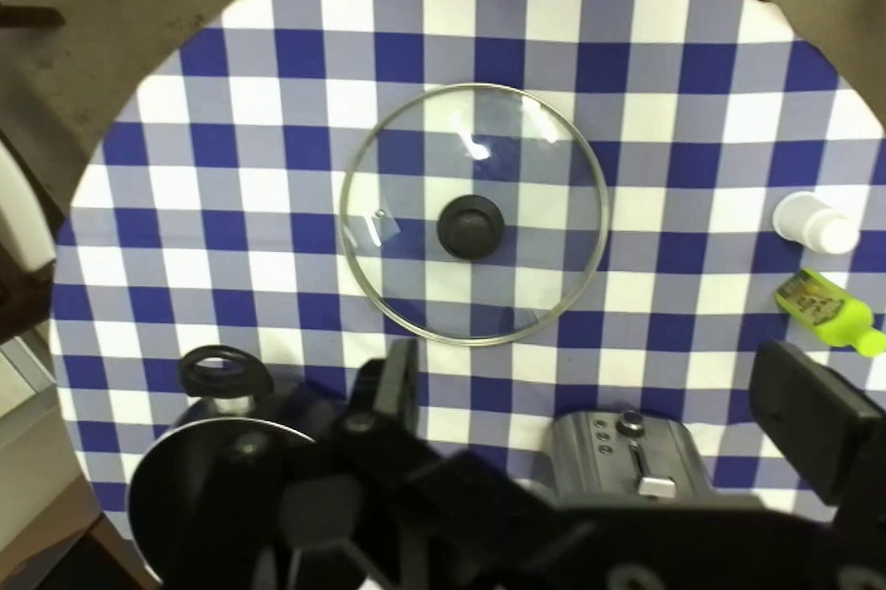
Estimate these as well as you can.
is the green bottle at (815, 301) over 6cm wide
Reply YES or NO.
NO

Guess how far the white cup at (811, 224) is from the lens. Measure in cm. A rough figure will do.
50

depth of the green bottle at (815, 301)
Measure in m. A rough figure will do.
0.52

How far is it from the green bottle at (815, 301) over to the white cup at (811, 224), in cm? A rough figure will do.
7

